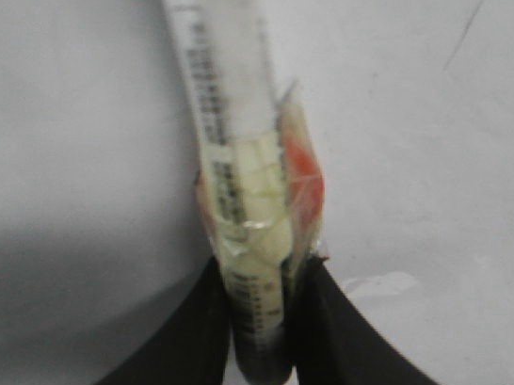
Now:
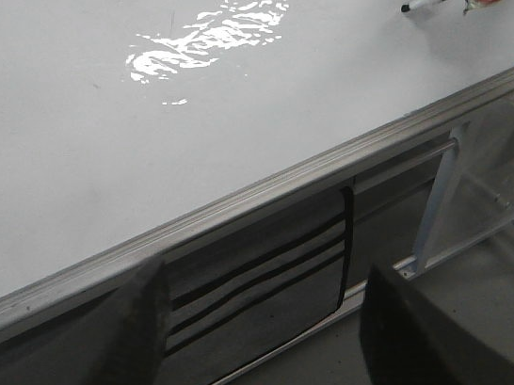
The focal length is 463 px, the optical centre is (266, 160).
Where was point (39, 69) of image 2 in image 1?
[86, 111]
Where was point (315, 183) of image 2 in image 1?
out of view
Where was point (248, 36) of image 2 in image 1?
out of view
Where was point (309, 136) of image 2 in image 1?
out of view
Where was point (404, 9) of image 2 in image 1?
out of view
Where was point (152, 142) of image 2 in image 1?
hidden
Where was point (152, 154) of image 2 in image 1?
hidden
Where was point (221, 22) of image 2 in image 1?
out of view
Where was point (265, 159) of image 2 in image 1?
out of view
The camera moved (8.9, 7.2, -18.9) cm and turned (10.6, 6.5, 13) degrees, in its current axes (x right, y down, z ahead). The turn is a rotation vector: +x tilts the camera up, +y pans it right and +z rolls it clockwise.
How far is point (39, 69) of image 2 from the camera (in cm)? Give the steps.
Match in image 1: (86, 111)
Lens distortion: small
With the camera's turn undone = (86, 111) rotated by (-10.6, -6.5, -13) degrees = (25, 246)
Shift in y = 246 - 69 = 177 px
Pixels from centre = 246 - 160 = 86 px
Depth = (focal length × move down - pixels from centre × move ahead) / shift = (463 × 7.2 - 86 × (-18.9)) / 177 = (3333.6 - (-1625.4)) / 177 = 4959 / 177 = 28.0 cm
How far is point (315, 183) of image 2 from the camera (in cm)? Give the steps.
Match in image 1: out of view, so can't triangulate
Estimated depth ≈ 36.0 cm
